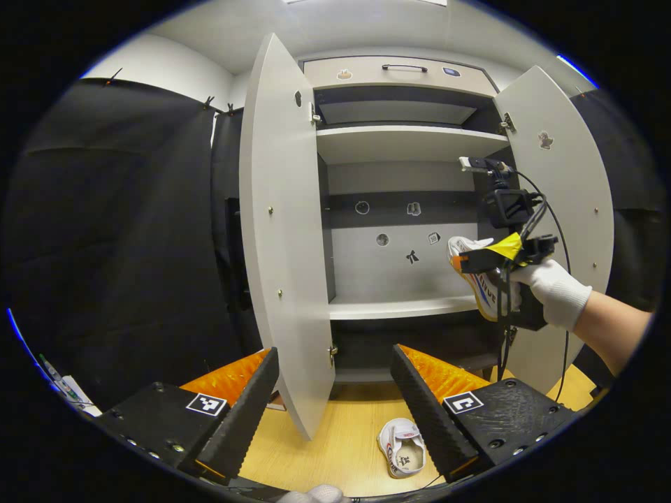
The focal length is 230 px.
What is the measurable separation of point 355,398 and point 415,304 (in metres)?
0.35

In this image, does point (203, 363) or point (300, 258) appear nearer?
point (300, 258)

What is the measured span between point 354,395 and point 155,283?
2.734 feet

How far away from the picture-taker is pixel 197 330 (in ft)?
2.65

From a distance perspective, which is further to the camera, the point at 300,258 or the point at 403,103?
the point at 403,103

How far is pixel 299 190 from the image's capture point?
0.32 m

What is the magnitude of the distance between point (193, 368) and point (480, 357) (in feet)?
3.68

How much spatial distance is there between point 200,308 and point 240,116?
43.58 inches

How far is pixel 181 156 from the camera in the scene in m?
0.73

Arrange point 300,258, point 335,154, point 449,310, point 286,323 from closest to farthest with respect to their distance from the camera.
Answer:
1. point 286,323
2. point 300,258
3. point 449,310
4. point 335,154

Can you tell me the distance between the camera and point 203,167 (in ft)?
2.79

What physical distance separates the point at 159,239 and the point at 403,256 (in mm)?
913

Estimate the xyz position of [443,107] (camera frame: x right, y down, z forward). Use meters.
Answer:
(0.314, -0.487, 0.473)

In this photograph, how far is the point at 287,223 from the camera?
27.0 cm

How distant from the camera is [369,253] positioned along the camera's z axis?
684mm

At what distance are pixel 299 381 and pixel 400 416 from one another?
0.38 m

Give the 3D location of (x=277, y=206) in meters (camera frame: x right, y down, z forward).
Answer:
(-0.066, -0.058, 0.244)

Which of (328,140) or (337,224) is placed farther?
(337,224)

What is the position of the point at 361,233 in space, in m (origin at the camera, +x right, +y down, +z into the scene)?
(0.080, -0.062, 0.680)

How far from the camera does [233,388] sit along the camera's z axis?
0.09 meters

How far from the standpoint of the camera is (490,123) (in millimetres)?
404

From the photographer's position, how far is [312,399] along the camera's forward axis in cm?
29.2

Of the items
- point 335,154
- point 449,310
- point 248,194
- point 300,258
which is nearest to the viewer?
point 248,194
